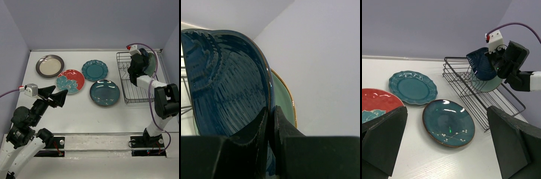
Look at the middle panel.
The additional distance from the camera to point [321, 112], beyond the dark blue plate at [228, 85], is 215 millimetres.
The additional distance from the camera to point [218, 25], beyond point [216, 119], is 245 millimetres.
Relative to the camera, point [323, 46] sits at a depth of 377 millimetres.
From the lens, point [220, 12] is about 391 millimetres away.
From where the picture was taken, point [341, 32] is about 348 millimetres away.
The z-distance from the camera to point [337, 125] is 365 millimetres.
